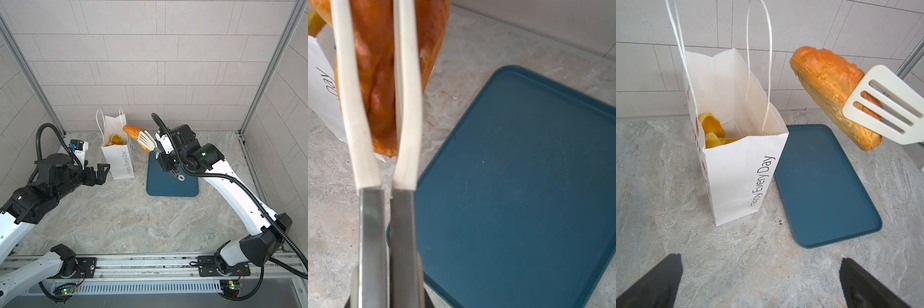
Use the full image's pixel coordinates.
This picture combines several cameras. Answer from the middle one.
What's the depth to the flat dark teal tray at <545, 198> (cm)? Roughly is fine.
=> 41 cm
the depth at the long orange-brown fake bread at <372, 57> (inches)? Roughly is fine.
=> 3 in
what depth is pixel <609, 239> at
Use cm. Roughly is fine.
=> 40 cm
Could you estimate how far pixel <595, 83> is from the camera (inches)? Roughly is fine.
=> 19 in
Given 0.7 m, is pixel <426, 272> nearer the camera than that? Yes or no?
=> Yes
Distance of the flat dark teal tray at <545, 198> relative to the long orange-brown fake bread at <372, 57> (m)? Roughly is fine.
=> 0.37 m
